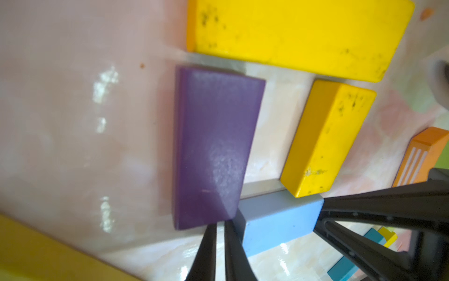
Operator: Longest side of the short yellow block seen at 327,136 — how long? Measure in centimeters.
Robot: 5.8 cm
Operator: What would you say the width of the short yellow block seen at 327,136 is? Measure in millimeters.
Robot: 32 mm
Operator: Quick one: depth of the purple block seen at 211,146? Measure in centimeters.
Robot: 5.5 cm
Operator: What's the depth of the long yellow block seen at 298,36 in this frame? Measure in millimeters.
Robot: 50 mm
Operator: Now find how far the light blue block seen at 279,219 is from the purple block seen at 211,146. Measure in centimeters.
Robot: 6.2 cm
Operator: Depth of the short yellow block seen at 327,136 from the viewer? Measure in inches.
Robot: 3.1 in
